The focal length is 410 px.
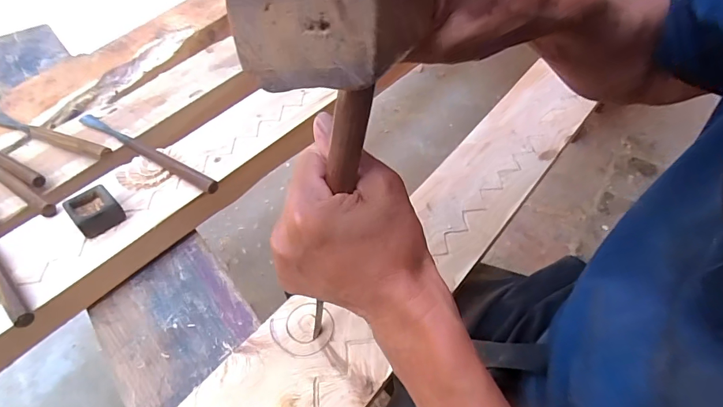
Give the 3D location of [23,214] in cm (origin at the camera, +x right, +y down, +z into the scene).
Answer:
(-40.1, 1.4, 46.4)

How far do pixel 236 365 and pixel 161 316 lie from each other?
141 mm

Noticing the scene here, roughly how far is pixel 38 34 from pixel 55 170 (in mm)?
551

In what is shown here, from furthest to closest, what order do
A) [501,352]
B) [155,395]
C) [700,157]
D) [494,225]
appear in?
1. [494,225]
2. [501,352]
3. [155,395]
4. [700,157]

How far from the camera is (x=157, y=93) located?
2.057ft

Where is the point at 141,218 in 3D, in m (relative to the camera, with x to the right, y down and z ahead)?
(-0.256, 0.018, 0.463)

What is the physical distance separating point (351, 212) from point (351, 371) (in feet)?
0.631

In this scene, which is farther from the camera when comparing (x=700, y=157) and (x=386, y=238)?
(x=700, y=157)

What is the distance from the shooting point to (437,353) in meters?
0.239

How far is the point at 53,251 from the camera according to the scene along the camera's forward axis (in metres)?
0.425

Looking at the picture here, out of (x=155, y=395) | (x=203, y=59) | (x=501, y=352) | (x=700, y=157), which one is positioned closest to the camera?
(x=700, y=157)

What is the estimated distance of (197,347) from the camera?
1.371 ft

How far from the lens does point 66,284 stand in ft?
1.312

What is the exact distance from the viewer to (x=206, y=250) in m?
0.507

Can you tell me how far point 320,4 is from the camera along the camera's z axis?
0.495ft

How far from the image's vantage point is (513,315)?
18.52 inches

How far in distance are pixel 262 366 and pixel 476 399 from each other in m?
0.198

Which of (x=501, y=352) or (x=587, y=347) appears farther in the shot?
(x=501, y=352)

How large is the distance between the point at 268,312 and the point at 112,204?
700 millimetres

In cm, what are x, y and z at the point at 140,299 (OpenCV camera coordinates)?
(-25.1, 11.0, 44.9)

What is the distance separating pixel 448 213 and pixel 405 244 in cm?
26.2

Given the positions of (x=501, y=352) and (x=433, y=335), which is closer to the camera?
(x=433, y=335)

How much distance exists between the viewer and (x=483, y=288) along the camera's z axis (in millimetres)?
520
